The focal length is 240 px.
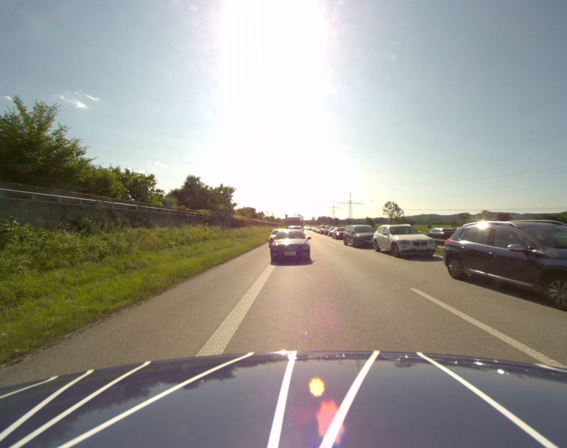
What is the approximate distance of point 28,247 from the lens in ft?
24.3

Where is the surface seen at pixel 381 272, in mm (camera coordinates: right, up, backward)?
(3508, -1717, -8384)

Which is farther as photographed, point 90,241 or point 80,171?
point 80,171

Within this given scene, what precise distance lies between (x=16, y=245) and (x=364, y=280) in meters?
9.94

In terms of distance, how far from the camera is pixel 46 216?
8.86 metres

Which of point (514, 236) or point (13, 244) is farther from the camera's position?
point (13, 244)

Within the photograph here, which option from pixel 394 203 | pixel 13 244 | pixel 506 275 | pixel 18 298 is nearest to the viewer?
pixel 506 275

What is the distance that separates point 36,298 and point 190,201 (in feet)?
69.4

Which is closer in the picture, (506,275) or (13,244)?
(506,275)

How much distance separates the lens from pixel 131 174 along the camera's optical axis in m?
15.9

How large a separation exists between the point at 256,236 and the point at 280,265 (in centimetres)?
2730

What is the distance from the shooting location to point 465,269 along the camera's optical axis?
594 cm

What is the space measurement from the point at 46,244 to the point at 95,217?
314 centimetres

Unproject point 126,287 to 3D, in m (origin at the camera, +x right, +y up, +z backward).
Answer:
(-4.34, -1.78, -6.99)

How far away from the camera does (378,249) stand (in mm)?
13756

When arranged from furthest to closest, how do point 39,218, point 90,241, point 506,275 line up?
point 90,241 → point 39,218 → point 506,275

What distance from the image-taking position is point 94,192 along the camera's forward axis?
39.7 ft

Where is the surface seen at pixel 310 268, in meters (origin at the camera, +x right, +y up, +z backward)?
(1.11, -1.77, -9.52)

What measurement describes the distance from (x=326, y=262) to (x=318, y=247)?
818 cm

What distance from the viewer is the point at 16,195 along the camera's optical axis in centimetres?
801

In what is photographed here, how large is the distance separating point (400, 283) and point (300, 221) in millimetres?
36522

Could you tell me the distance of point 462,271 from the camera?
6.09 metres

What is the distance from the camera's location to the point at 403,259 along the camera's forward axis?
37.1 ft
